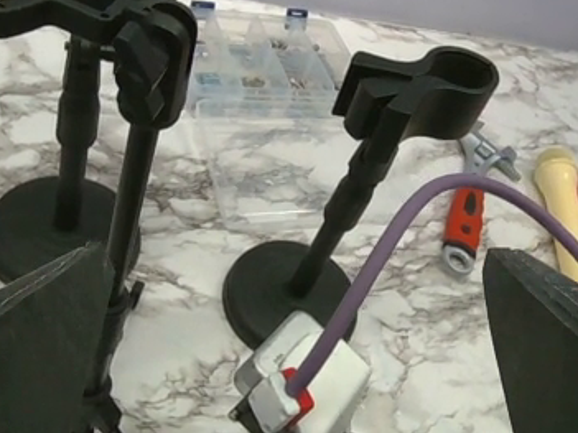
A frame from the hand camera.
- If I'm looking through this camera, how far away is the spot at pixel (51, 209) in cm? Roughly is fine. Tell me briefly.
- I'd say 49 centimeters.
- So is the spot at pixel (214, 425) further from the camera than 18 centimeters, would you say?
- yep
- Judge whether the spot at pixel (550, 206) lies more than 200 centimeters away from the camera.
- nope
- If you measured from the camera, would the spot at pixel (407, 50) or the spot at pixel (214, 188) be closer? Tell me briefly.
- The spot at pixel (214, 188) is nearer.
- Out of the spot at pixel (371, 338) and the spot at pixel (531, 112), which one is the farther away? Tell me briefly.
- The spot at pixel (531, 112) lies farther out.
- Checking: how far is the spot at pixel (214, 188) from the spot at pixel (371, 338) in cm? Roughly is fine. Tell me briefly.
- Straight line: 19 centimeters.
